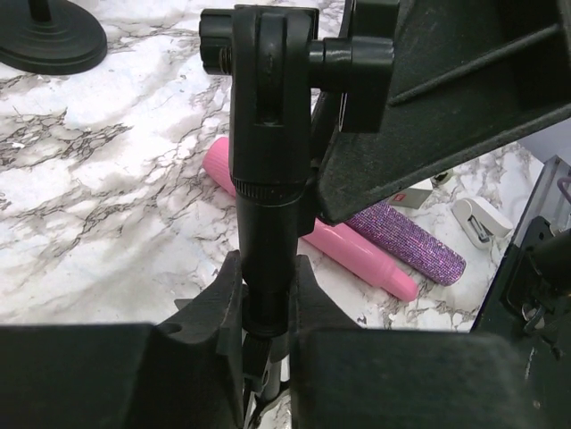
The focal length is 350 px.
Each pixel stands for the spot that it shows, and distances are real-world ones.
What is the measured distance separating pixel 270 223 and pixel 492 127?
0.073 meters

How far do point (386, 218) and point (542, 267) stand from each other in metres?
0.231

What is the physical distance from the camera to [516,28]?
0.099m

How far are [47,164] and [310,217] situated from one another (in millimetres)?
278

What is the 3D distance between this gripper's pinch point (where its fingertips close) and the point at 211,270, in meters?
0.154

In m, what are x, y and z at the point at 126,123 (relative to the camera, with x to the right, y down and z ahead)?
(-0.158, -0.092, 0.338)

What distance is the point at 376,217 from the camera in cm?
34.7

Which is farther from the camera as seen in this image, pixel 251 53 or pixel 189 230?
pixel 189 230

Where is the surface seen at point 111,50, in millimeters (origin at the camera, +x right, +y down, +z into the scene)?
(-196, -186, 384)

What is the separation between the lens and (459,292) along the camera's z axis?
0.378m

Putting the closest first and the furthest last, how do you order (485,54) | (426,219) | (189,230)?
(485,54) < (189,230) < (426,219)

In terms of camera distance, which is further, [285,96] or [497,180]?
[497,180]

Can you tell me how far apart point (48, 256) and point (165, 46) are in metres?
0.292

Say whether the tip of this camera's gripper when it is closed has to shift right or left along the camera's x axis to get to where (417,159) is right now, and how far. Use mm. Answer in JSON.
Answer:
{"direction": "right", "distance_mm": 44}

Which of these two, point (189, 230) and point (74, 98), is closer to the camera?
point (189, 230)

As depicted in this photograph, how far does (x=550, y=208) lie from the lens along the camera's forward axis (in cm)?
53.9

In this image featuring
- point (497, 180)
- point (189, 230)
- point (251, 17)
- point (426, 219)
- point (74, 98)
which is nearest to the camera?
point (251, 17)

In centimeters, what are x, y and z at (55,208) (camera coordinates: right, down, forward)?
(-18.2, -0.8, 27.0)

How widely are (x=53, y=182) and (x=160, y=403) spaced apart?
12.04 inches

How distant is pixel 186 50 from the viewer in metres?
0.429

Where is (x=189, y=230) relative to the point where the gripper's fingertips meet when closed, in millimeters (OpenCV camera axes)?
(-79, -9, 154)

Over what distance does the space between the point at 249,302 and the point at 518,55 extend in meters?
0.104

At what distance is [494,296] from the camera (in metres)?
0.393

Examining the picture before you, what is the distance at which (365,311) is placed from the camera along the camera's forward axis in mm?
323

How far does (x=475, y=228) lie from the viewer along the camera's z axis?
0.429 meters

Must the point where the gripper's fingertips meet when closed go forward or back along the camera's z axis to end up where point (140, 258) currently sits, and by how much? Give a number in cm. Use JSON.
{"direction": "forward", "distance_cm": 12.5}

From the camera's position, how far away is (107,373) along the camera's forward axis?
31 mm
